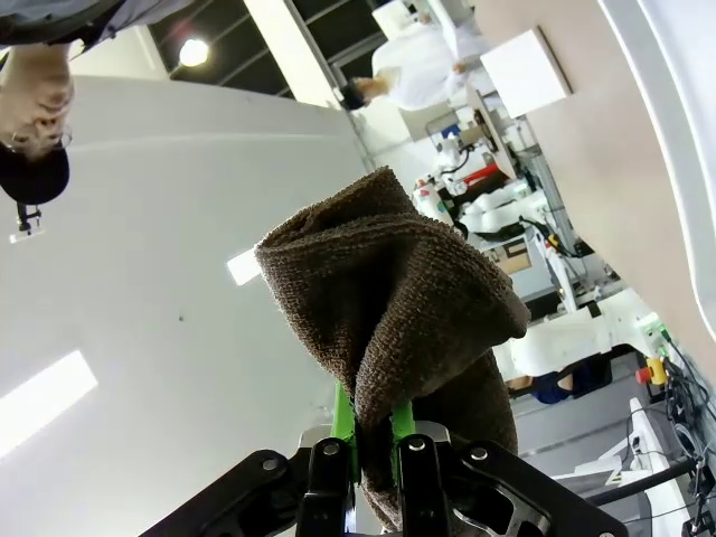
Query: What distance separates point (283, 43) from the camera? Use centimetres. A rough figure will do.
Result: I'd say 520cm.
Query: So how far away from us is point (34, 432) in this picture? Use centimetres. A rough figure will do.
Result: 112cm.
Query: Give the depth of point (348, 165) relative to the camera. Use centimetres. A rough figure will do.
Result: It's roughly 514cm from the lens.
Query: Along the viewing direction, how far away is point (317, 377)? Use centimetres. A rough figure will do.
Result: Looks like 290cm.
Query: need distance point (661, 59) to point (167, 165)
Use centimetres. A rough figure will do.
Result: Around 257cm.
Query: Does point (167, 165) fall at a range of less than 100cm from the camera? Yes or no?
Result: no
